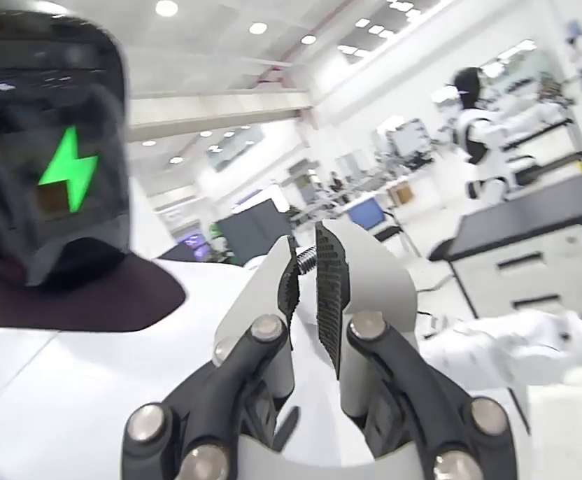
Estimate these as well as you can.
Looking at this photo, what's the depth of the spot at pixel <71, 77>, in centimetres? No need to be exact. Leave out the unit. 27
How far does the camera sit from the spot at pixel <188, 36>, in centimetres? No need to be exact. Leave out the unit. 489
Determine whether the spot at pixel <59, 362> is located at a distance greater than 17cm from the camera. Yes
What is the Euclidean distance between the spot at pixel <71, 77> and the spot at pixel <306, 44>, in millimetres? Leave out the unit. 7247
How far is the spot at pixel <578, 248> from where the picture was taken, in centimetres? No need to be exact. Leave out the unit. 72
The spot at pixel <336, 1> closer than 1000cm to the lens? Yes
